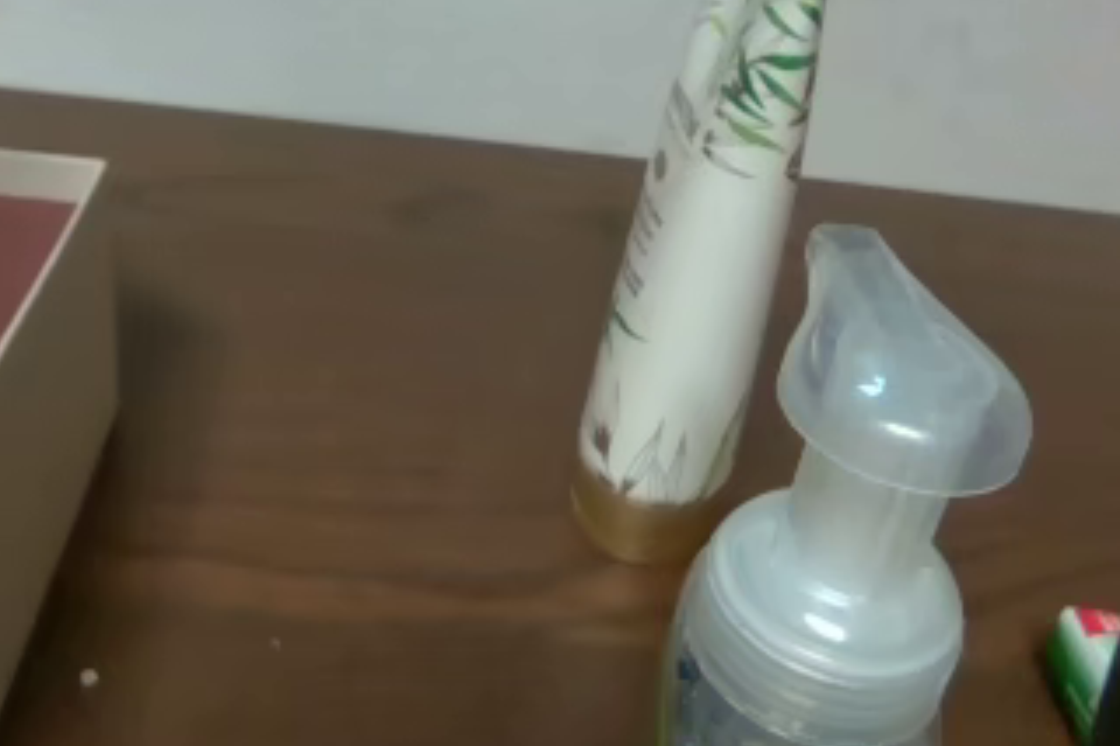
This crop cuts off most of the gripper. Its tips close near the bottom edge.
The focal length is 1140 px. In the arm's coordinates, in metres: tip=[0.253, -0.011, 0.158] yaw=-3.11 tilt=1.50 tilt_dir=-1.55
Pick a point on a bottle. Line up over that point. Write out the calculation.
Bottle: pixel (817, 618)
Going straight down, the gripper lands: below the picture
Offset right in the picture ≈ 0.046 m
Offset up in the picture ≈ 0.057 m
Picture right, in the arm's axes = (cos(yaw), sin(yaw)) = (cos(-3.11), sin(-3.11)) = (-1.000, -0.032)
Picture up, in the arm's axes = (-sin(yaw), cos(yaw)) = (0.032, -1.000)
Move = offset right · picture right + offset up · picture up = 0.046 · (-1.000, -0.032) + 0.057 · (0.032, -1.000) = (-0.044, -0.058) m
Goal = tip + move = (0.253, -0.011) + (-0.044, -0.058) = (0.209, -0.069) m
Distance to move = √((-0.044)² + (-0.058)²) = 0.073 m
Lined up to begin with (within 0.02 m)? 0.073 ≥ 0.02, so no
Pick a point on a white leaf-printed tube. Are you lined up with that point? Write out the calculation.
White leaf-printed tube: pixel (670, 387)
Going straight down, the gripper lands: below the picture
Offset right in the picture ≈ 0.047 m
Offset up in the picture ≈ 0.203 m
Picture right, in the arm's axes = (cos(yaw), sin(yaw)) = (cos(-3.11), sin(-3.11)) = (-1.000, -0.032)
Picture up, in the arm's axes = (-sin(yaw), cos(yaw)) = (0.032, -1.000)
Move = offset right · picture right + offset up · picture up = 0.047 · (-1.000, -0.032) + 0.203 · (0.032, -1.000) = (-0.041, -0.205) m
Goal = tip + move = (0.253, -0.011) + (-0.041, -0.205) = (0.212, -0.216) m
Distance to move = √((-0.041)² + (-0.205)²) = 0.209 m
Lined up (within 0.02 m)? 0.209 ≥ 0.02, so no
